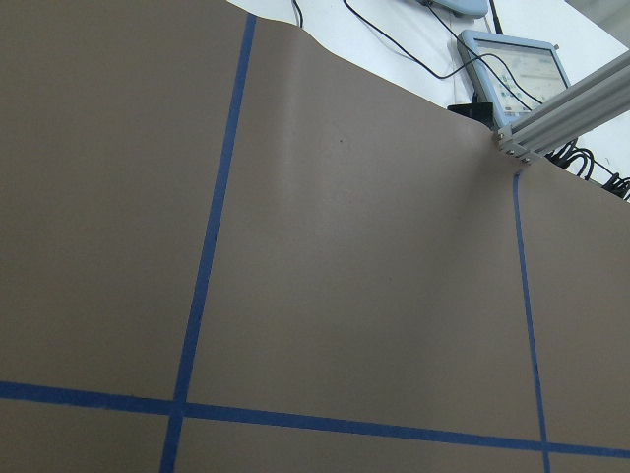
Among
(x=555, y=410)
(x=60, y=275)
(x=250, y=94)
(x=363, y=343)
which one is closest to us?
(x=60, y=275)

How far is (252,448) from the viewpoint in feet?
1.13

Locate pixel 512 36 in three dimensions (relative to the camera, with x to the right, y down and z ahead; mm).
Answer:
(393, -404, 912)

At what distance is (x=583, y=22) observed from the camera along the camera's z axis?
1207mm

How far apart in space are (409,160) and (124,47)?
0.32 m

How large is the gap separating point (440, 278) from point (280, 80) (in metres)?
0.27

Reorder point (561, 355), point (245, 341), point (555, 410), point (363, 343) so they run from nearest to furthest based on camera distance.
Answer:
point (245, 341)
point (363, 343)
point (555, 410)
point (561, 355)

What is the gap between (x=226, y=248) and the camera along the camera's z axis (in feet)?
1.27

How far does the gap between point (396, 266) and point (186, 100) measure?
260 mm

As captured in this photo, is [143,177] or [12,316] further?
[143,177]

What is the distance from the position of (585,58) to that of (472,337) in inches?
38.94

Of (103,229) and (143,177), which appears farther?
(143,177)

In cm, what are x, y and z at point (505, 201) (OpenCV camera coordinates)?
(25.0, -5.0, 60.3)

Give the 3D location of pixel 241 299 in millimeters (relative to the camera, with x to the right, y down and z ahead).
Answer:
(-61, 50, 380)

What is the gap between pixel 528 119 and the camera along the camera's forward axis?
59.3cm

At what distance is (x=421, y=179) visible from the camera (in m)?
0.54

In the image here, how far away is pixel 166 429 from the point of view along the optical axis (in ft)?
1.05

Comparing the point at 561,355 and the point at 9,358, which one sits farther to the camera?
the point at 561,355

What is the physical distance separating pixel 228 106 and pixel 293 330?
218mm

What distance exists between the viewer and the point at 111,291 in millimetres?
332

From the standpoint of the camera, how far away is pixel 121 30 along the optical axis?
405 millimetres

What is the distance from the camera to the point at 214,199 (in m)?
0.40

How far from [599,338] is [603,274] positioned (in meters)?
0.11
